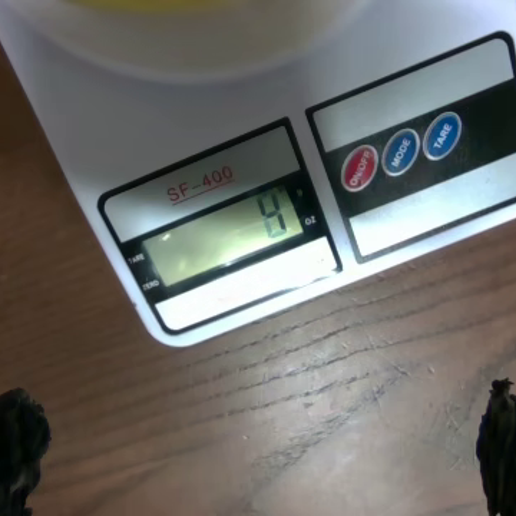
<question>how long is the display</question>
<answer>5.1cm</answer>
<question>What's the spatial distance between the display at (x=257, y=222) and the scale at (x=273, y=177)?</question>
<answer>1.6cm</answer>
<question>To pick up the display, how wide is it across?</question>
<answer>1.8cm</answer>
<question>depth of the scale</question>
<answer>15.3cm</answer>
